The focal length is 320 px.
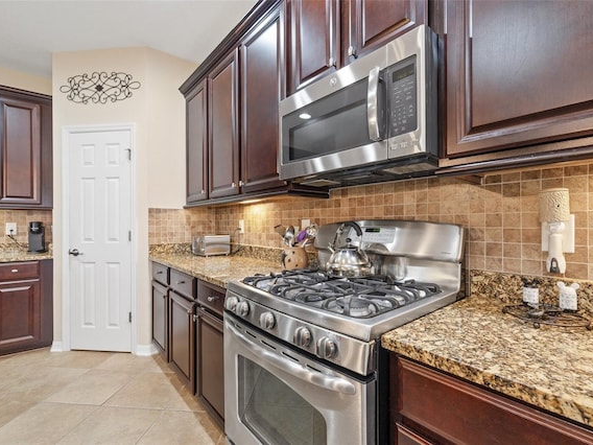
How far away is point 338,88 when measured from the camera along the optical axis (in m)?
1.33

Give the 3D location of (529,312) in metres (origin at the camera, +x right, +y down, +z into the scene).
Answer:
(0.72, 0.28, 1.00)

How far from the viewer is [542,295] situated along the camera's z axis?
1124 mm

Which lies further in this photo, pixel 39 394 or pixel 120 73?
pixel 120 73

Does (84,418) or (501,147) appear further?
(84,418)

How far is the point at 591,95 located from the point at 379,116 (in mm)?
559

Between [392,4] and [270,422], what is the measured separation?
166cm

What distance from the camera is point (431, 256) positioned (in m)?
1.34

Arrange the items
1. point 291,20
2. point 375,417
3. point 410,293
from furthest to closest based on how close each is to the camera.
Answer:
point 291,20 > point 410,293 > point 375,417

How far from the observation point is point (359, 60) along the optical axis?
125 cm

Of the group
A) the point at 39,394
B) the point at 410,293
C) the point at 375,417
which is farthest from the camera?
the point at 39,394

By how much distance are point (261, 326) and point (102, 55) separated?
302cm

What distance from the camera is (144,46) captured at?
9.47 ft

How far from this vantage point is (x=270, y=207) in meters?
2.45

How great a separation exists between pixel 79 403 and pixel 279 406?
168 centimetres

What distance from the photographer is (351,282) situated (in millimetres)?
1382

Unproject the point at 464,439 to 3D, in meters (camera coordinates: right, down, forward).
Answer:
(0.37, 0.48, 0.72)

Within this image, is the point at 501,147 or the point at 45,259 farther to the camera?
the point at 45,259

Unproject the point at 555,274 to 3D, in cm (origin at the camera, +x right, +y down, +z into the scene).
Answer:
(88, 17, 110)

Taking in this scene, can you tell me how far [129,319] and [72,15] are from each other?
98.3 inches

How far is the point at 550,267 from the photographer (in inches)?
41.9

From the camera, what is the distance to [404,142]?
110 centimetres

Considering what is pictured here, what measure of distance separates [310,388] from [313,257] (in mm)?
1071
